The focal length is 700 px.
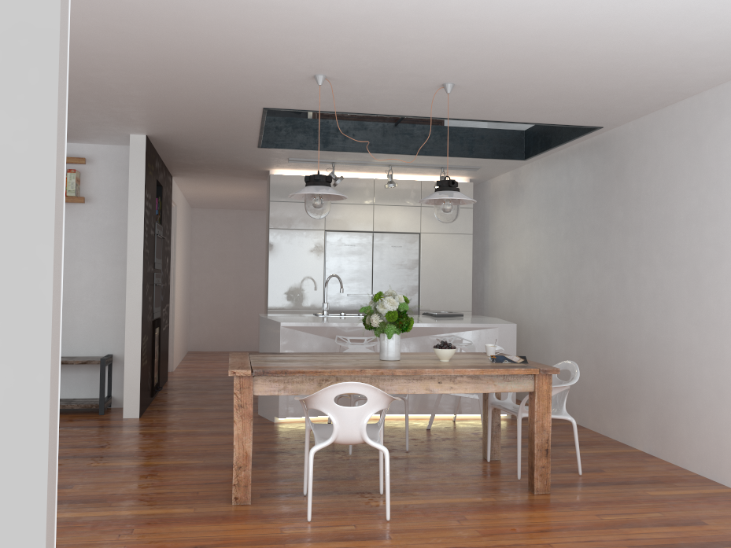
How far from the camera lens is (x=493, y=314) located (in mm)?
8271

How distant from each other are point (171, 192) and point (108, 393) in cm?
290

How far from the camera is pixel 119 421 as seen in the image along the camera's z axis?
19.6 ft

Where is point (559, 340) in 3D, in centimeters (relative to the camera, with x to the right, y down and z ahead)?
(182, 62, 659)

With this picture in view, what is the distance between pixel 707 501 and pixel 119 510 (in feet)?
10.7

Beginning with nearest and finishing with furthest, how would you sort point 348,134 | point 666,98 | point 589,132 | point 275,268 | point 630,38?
point 630,38
point 666,98
point 589,132
point 348,134
point 275,268

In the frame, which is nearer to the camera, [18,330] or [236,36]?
[18,330]

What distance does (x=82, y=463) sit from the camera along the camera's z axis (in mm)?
4571

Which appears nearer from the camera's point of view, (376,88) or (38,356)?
(38,356)

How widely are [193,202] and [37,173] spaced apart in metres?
9.70

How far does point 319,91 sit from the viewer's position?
4.70 metres

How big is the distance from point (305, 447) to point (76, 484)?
139 centimetres

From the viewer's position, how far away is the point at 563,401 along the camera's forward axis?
463cm

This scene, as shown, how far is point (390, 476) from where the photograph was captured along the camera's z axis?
4395 mm

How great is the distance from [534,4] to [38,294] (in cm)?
250

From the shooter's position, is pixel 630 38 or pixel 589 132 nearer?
pixel 630 38

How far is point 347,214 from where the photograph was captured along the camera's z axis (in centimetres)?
801

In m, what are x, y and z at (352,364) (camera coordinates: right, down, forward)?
(-0.08, 0.53, 4.10)

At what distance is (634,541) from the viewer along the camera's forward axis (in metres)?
3.36

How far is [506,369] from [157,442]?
9.00ft

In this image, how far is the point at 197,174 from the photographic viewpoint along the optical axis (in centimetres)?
842

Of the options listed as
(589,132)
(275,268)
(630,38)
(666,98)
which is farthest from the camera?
(275,268)

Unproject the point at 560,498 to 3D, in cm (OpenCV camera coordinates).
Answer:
(111, 128, 401)
